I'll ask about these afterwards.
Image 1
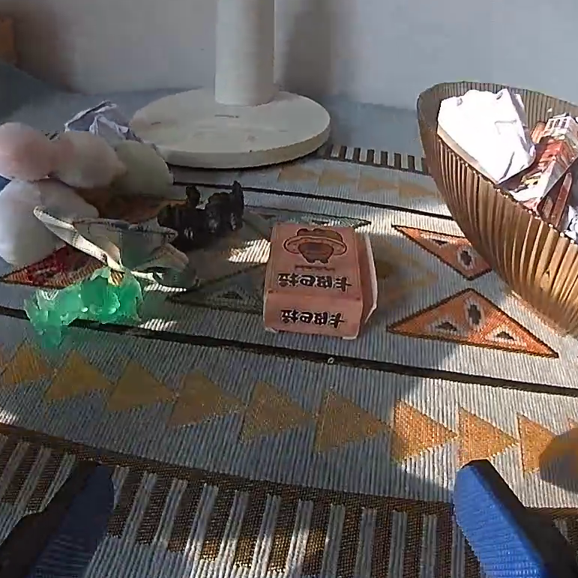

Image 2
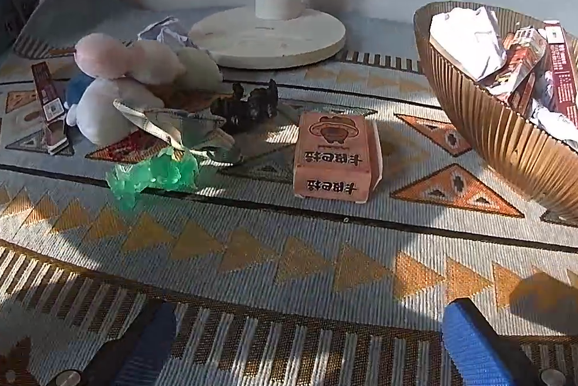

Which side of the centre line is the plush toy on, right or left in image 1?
Left.
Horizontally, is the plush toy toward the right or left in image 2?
Left.
